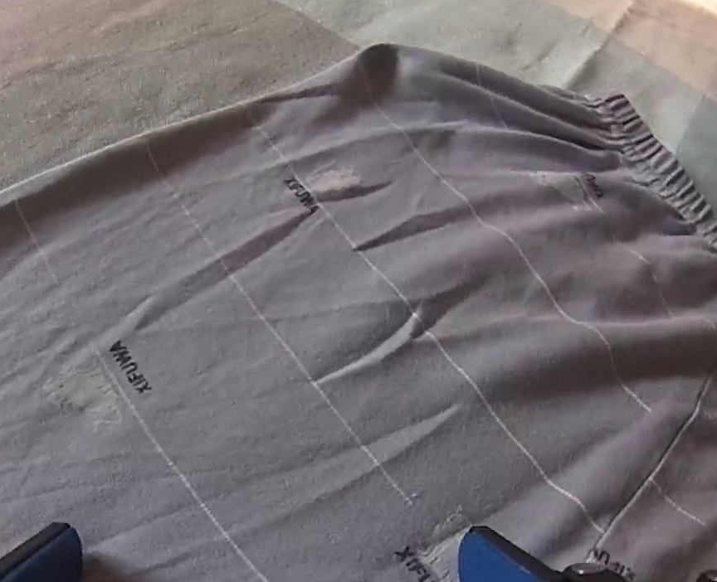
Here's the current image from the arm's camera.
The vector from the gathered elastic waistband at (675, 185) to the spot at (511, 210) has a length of 107 mm.
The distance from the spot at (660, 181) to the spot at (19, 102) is 296 mm.
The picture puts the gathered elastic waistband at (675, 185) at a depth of 276 mm.
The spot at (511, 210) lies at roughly 239 mm from the camera.
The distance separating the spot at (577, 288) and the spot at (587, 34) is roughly 226 mm.
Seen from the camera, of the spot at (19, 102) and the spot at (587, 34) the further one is the spot at (587, 34).
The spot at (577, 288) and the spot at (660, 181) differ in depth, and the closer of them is the spot at (577, 288).
